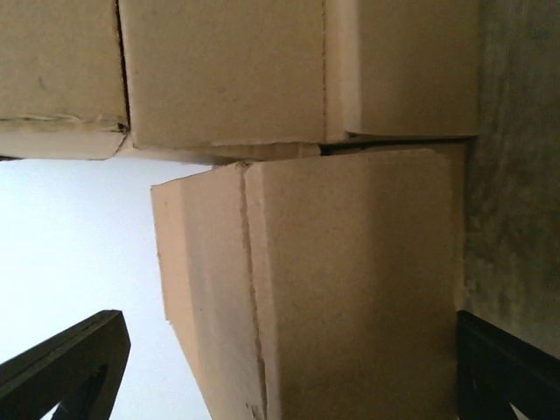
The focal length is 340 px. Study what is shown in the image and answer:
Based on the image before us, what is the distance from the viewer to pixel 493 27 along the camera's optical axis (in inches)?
4.85

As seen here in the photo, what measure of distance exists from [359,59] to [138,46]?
0.062 meters

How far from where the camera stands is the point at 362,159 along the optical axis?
0.076 m

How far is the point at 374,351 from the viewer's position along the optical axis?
0.264ft

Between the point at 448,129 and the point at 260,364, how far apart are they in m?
0.105

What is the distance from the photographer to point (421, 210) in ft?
0.267

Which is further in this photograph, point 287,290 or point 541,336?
point 541,336

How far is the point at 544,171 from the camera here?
11.3 cm

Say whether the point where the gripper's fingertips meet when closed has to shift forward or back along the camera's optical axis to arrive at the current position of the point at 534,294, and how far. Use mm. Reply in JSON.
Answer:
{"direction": "forward", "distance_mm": 25}

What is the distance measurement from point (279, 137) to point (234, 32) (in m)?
0.032

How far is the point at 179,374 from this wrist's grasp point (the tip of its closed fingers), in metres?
0.430

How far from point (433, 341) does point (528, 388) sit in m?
0.021

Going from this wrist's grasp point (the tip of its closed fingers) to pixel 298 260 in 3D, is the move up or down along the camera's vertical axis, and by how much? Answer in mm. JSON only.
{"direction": "up", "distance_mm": 24}

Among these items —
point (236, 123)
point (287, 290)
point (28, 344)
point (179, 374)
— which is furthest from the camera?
point (179, 374)

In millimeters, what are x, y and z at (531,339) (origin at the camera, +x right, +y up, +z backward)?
(92, -47, -123)

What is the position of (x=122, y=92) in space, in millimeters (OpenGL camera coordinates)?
(-40, 30, -87)

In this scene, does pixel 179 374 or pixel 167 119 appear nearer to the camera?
pixel 167 119

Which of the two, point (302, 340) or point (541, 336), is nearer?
point (302, 340)

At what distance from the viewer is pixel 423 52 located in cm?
11.4

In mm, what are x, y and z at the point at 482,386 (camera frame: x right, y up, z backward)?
(50, -43, -82)

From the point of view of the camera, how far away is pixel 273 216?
2.80 inches

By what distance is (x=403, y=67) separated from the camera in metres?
0.111

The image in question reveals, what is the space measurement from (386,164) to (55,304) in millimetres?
428

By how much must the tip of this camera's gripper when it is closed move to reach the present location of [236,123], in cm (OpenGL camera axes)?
(-1.4, 6.0, -0.5)

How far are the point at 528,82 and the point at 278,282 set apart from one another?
11.2 cm

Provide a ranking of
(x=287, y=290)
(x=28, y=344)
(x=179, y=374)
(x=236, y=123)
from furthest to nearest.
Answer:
1. (x=179, y=374)
2. (x=28, y=344)
3. (x=236, y=123)
4. (x=287, y=290)

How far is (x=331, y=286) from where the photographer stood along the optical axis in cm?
7.6
